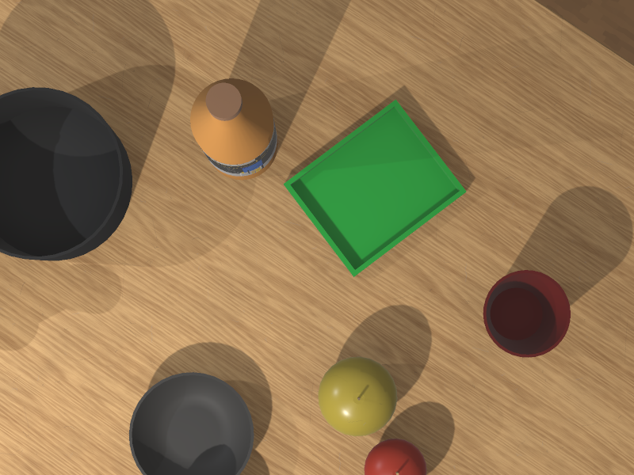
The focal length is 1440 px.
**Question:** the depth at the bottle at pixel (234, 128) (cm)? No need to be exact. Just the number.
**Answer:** 127

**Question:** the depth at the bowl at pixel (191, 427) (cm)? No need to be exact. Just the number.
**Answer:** 149

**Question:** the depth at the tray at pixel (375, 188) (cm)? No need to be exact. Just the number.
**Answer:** 150

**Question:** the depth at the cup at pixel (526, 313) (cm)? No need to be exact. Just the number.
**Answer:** 150

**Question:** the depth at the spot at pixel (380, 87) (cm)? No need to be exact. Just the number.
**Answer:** 151

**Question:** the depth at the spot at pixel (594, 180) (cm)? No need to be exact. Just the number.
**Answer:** 151

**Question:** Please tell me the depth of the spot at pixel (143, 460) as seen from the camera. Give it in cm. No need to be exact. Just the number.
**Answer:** 147

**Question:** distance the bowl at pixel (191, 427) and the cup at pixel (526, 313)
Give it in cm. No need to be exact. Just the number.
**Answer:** 37

